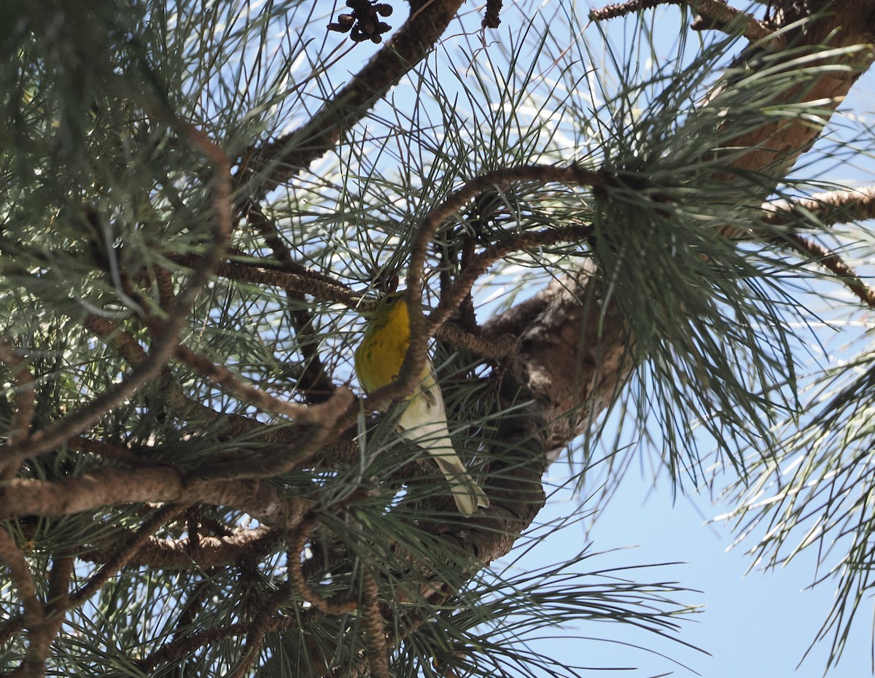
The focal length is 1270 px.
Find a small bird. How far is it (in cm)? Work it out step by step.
Position in the image: (421, 401)
Endpoints: (372, 313), (472, 512)
Apparent span = √((472 - 372)² + (512 - 313)²) = 223 px
Actual span ≈ 12.5 cm
Depth = focal length × actual span / apparent span = 1270 × 12.5 / 223 = 71.2 cm
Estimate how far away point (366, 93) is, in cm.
66.9
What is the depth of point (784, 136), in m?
0.705
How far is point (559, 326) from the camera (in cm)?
75.1
